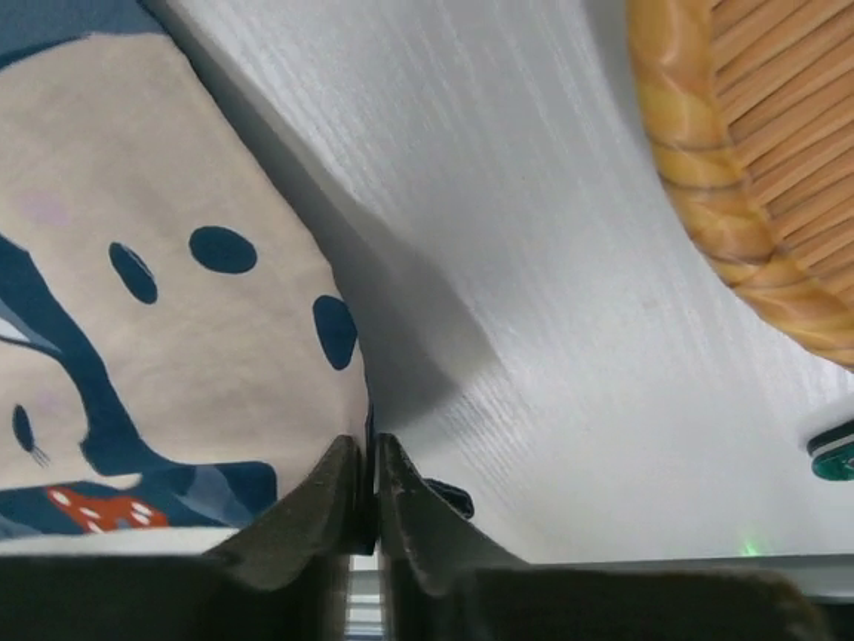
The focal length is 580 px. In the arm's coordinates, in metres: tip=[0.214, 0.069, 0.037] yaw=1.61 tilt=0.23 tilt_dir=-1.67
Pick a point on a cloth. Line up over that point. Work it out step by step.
Cloth: at (128, 297)
Going straight down, the gripper lands at: (386, 364)
Error right in the picture: about -0.074 m
Error up in the picture: about 0.014 m
Picture right, in the arm's axes = (cos(yaw), sin(yaw)) = (cos(1.61), sin(1.61)) = (-0.039, 0.999)
Picture up, in the arm's axes = (-sin(yaw), cos(yaw)) = (-0.999, -0.039)
Move = error right * picture right + error up * picture up = -0.074 * (-0.039, 0.999) + 0.014 * (-0.999, -0.039) = (-0.011, -0.074) m
New position = tip + move = (0.214, 0.069) + (-0.011, -0.074) = (0.203, -0.005) m
Length of the move = sqrt((-0.011)^2 + (-0.074)^2) = 0.075 m
Lined up before moving (within 0.02 m)? 0.075 >= 0.02, so no
